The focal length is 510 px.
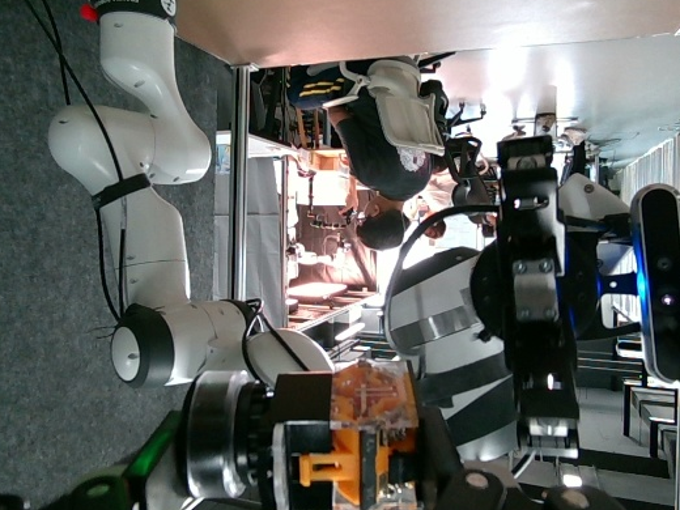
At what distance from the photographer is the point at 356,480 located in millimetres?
133

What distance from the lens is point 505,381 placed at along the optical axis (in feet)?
0.908

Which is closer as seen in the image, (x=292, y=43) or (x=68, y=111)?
(x=68, y=111)

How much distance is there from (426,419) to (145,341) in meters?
0.537

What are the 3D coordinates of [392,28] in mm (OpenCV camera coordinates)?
(126, -543, 1189)

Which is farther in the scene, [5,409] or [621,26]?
[621,26]

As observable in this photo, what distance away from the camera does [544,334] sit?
24.7cm

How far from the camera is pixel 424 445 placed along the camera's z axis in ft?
0.441

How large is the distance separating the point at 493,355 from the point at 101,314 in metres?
1.004

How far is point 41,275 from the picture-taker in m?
0.936

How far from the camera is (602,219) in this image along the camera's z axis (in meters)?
0.292

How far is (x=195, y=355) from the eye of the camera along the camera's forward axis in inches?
25.66

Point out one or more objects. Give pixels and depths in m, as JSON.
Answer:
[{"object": "switch", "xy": [366, 434], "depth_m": 0.130}]

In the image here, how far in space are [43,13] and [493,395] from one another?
103.2cm

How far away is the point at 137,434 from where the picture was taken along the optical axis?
3.939 ft

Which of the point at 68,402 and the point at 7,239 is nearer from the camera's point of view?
the point at 7,239

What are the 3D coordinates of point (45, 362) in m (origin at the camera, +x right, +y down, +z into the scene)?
(-0.554, 0.202, 0.949)

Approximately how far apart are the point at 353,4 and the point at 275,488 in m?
1.103
